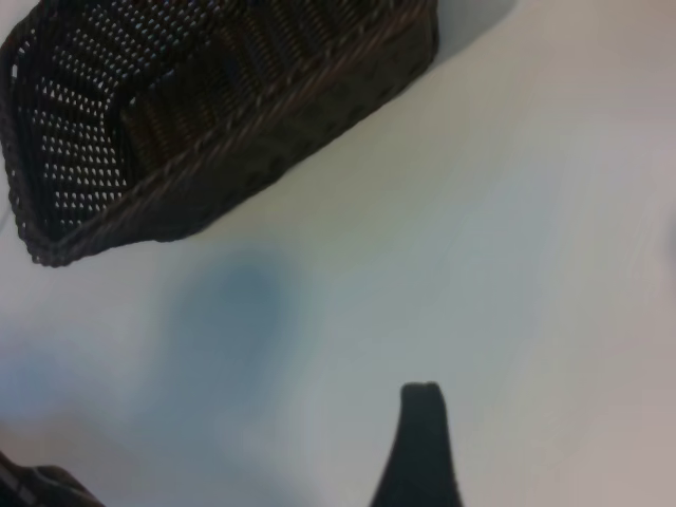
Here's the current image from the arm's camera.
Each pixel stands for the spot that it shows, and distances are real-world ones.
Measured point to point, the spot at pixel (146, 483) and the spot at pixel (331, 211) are 0.231 m apart.
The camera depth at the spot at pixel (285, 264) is 0.395 m.
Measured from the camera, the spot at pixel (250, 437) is 0.361 m away.
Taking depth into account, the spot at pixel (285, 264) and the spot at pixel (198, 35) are 0.214 m apart.
